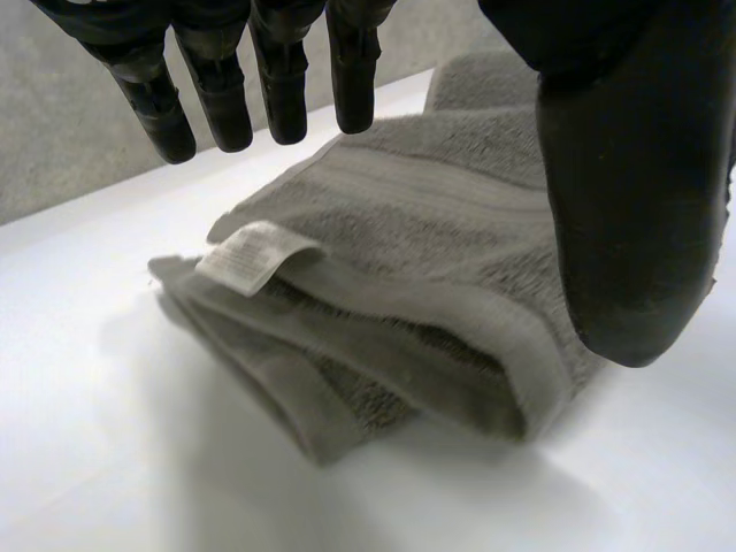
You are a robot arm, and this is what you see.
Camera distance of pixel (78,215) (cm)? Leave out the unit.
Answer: 51.5
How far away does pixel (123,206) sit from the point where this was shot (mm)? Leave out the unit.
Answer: 511
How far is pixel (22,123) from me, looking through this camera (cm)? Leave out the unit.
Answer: 54.4
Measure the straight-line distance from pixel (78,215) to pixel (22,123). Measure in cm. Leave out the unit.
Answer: 14.8
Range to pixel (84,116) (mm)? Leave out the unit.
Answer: 578
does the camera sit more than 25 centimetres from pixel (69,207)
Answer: Yes
